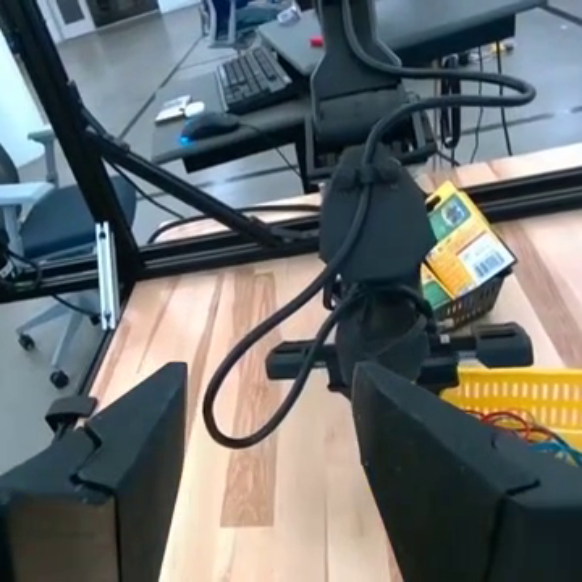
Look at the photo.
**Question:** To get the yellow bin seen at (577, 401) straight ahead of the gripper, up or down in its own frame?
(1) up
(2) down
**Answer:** (2) down

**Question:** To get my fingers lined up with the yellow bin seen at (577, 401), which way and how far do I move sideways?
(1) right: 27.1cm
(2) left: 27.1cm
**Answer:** (1) right: 27.1cm

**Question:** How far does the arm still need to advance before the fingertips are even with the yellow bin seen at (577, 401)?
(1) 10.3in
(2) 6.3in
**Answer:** (1) 10.3in

